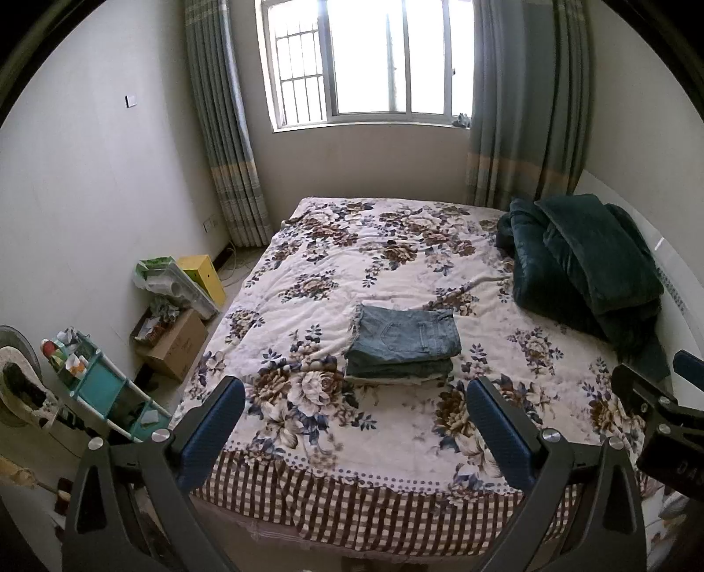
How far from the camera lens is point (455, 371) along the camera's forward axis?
2.613 feet

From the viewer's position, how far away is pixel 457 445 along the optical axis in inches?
24.42

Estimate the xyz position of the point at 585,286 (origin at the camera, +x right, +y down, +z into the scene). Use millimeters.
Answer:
(891, -46, 759)

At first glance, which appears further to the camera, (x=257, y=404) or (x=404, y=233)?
(x=404, y=233)

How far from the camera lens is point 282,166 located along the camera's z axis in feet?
5.941

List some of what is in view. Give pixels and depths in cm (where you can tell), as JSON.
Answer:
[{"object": "dark green blanket", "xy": [585, 268], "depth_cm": 75.9}, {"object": "yellow box", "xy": [202, 273], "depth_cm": 155.5}, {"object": "teal rack", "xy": [94, 387]}, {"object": "floral bedspread", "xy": [334, 273], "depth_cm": 117.3}, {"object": "cardboard box", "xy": [174, 345], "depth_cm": 127.1}]

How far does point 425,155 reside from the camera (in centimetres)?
157.4

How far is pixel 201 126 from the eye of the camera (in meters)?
1.466

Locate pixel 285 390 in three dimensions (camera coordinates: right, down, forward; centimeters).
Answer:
(-21.3, 28.2, 78.2)

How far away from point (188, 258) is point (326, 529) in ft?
5.851

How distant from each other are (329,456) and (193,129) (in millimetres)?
2218

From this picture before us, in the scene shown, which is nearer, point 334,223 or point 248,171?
point 334,223

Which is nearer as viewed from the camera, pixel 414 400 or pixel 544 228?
pixel 414 400

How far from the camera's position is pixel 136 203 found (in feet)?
3.857

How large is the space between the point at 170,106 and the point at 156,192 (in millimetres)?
653

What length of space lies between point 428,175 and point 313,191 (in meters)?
0.861

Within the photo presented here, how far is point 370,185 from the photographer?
1808mm

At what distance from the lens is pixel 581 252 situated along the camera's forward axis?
0.787m
